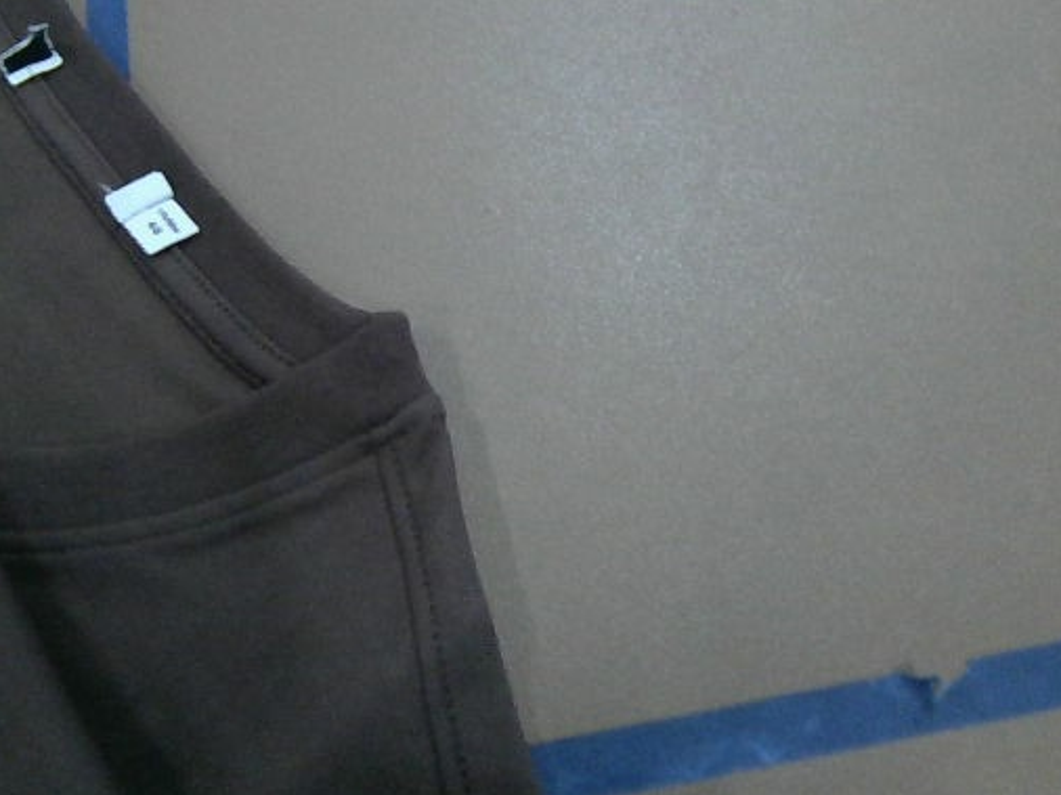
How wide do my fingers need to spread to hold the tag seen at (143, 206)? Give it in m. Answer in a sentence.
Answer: The real width of the tag seen at (143, 206) is roughly 0.011 m.
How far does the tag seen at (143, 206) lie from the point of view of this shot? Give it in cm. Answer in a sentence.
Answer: From the viewpoint of this photo, the tag seen at (143, 206) is 20.8 cm away.
